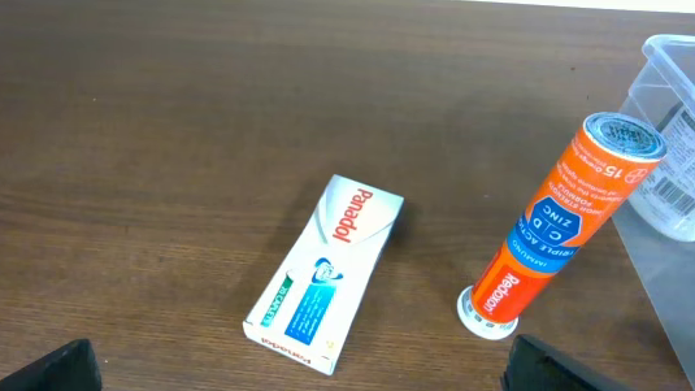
Prompt: The white-and-blue Panadol box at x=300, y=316 or the white bottle — which is the hand nearer to?
A) the white-and-blue Panadol box
B) the white bottle
Response: A)

